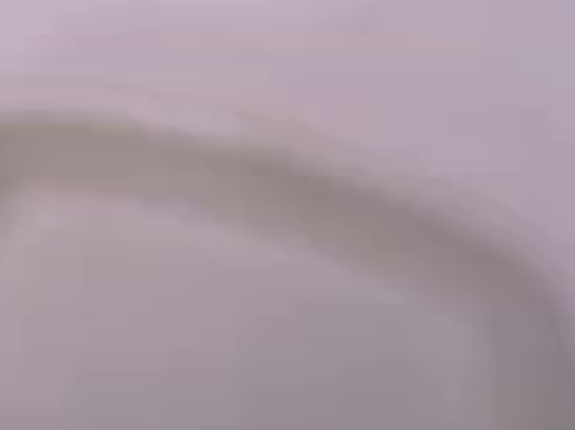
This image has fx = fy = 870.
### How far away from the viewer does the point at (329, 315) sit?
24.7 cm.

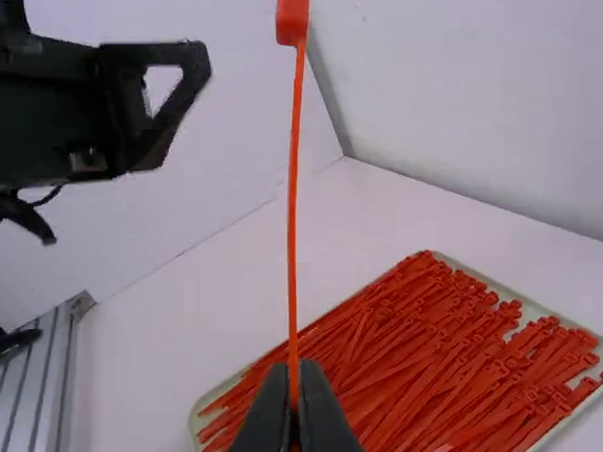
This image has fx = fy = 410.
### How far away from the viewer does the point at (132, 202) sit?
77.6 cm.

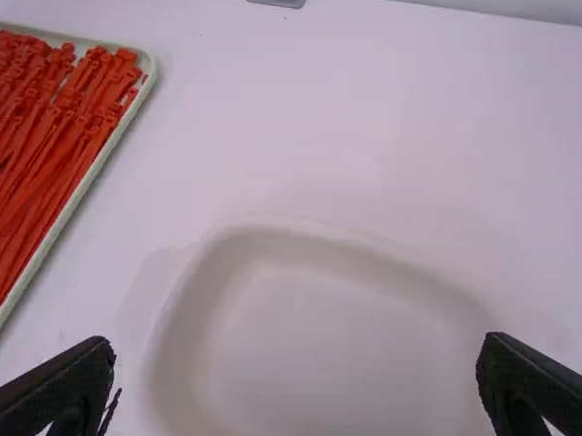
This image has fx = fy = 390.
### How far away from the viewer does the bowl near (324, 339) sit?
23.8 cm.

